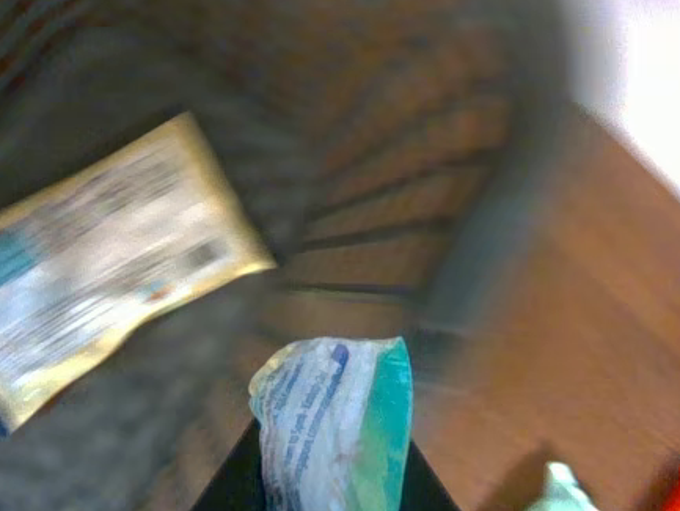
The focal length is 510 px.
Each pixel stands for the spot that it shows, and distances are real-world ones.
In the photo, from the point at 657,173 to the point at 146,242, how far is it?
1.777ft

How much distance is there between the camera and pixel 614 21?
475mm

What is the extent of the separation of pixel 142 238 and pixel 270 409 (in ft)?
0.980

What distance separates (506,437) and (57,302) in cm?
40.8

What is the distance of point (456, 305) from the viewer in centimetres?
49.0

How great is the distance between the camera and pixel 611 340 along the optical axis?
53.6 cm

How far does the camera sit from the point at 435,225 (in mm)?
492

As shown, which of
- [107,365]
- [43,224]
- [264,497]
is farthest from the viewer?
[107,365]

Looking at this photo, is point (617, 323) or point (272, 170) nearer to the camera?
point (272, 170)

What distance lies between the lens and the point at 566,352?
20.42 inches

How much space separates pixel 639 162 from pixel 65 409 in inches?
23.85

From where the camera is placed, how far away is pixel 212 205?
37.4 centimetres

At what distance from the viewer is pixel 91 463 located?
358 millimetres

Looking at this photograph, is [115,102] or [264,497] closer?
[264,497]

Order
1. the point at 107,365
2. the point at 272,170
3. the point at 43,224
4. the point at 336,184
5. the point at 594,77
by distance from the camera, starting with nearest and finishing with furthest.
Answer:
1. the point at 43,224
2. the point at 107,365
3. the point at 272,170
4. the point at 336,184
5. the point at 594,77

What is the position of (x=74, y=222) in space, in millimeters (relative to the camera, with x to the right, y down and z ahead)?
(-183, -23, 346)

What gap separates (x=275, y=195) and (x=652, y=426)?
465mm

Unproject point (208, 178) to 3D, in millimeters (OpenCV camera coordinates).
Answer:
(-98, -57, 375)

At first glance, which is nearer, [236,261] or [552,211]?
[236,261]

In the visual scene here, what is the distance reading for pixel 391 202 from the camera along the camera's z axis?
0.482 m

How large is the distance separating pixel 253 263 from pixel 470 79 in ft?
0.980

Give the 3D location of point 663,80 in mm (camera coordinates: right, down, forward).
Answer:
(309, -167, 492)

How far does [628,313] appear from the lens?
545mm
